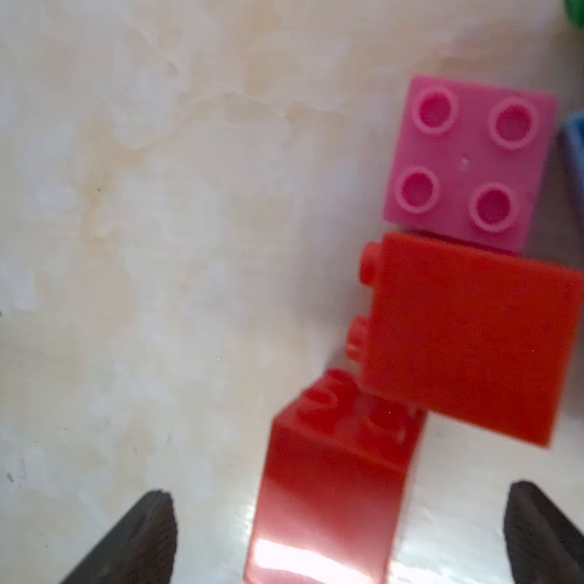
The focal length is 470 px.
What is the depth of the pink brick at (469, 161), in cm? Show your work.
Actual size ~ 3.1 cm
Edges: (396, 146), (543, 177)
Apparent size = sqrt((543 - 396)**2 + (177 - 146)**2) = 150 px
Depth = focal length * actual size / apparent size = 470 * 3.1 / 150 = 9.7 cm
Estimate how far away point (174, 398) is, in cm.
15.2
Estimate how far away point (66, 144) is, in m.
0.163
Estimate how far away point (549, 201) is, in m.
0.113
